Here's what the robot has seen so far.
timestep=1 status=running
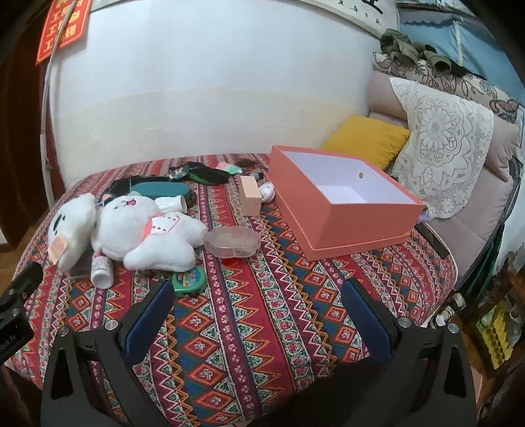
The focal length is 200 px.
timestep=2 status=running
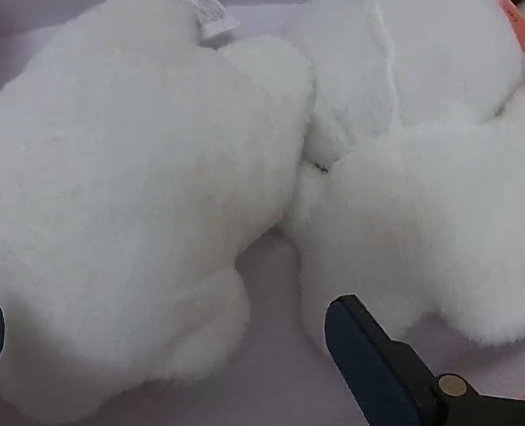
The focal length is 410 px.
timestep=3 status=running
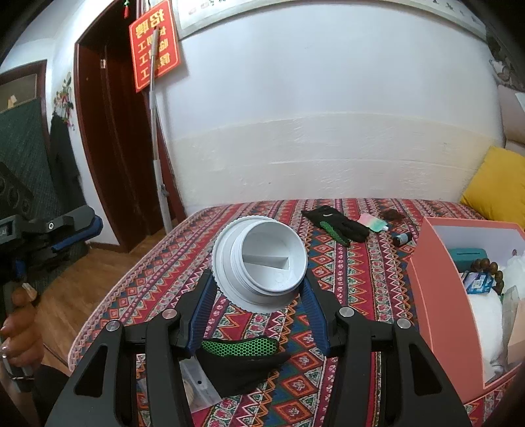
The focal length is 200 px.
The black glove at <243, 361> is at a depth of 21.1cm.
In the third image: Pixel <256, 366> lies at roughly 21.0cm from the camera.
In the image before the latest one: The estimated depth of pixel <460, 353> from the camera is 21.6cm.
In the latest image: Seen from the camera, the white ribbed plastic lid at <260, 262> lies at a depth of 10.6cm.
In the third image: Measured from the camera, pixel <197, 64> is 65.0cm away.
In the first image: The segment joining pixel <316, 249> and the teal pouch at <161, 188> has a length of 35.9cm.
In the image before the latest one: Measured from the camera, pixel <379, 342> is 9.1cm away.
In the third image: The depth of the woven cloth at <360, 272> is 36.9cm.
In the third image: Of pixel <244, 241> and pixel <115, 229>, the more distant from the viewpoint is pixel <115, 229>.
